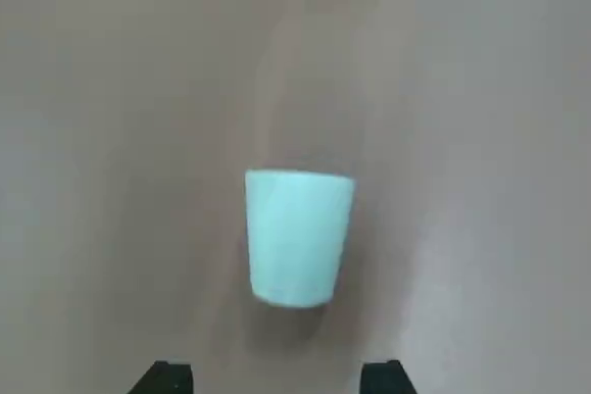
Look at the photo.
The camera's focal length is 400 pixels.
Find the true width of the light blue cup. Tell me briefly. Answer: About 6.3cm across.
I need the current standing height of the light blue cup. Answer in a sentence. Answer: It stands 7.0cm high.
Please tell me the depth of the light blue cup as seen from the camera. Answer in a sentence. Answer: Its depth is about 24.2cm.
